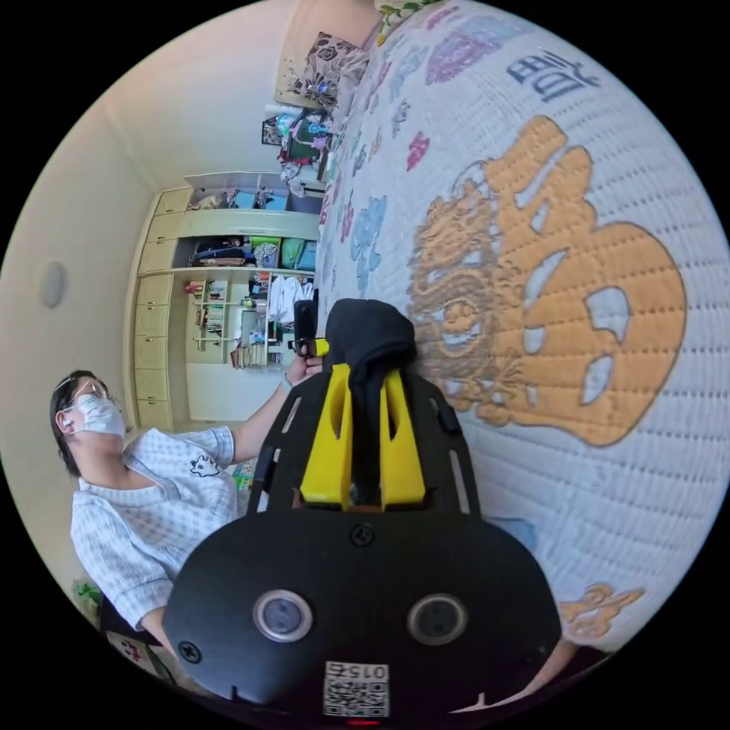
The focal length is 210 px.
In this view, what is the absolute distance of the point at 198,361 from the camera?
221.5cm

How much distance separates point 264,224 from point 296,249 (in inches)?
18.75

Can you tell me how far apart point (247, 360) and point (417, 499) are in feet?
8.033

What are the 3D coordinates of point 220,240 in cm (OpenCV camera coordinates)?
(-163.7, -146.8, 179.4)

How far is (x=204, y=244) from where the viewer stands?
5.713 feet

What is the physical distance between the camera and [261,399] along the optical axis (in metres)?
2.485

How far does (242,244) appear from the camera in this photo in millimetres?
1889

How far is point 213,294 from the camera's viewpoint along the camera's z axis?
2.119 m

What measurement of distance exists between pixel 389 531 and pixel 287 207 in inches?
112.03

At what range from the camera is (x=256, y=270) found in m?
1.928

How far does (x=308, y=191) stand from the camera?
1.412 metres

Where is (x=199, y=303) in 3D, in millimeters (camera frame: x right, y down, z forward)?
(-2055, -830, 2084)

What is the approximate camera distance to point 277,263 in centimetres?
200.6

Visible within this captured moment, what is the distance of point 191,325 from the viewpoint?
6.890 feet

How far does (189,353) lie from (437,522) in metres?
3.098

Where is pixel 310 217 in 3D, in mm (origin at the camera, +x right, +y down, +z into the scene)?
(-607, -1722, 1969)
